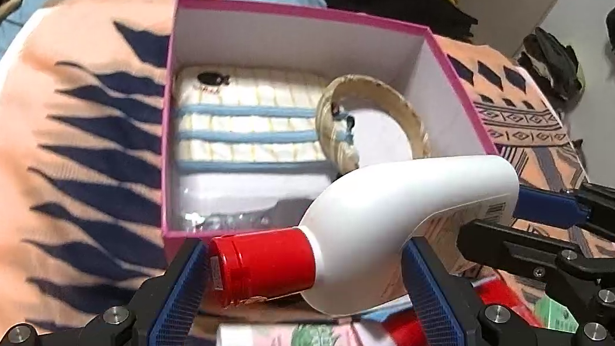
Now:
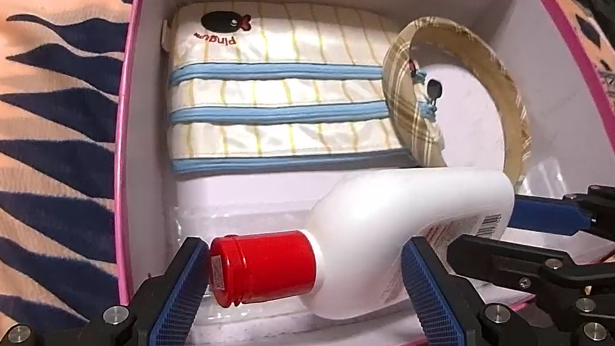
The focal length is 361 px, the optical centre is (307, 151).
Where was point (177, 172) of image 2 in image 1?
[180, 169]
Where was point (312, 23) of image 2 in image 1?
[269, 80]
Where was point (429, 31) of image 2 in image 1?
[350, 84]
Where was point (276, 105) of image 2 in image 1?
[244, 131]
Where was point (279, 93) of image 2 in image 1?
[246, 124]
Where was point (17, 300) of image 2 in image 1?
[62, 246]
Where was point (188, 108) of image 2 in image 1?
[188, 131]
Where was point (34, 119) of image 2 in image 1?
[80, 133]
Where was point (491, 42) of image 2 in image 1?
[403, 90]
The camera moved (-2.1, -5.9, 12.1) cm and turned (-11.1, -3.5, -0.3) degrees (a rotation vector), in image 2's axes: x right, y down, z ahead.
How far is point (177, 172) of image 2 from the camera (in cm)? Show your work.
Same point in image 1: (180, 169)
Lens distortion: too large to triangulate
Estimated depth ≈ 20.5 cm
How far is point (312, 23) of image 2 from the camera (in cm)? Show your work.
Same point in image 1: (269, 80)
Lens distortion: too large to triangulate
Estimated depth ≈ 25.9 cm
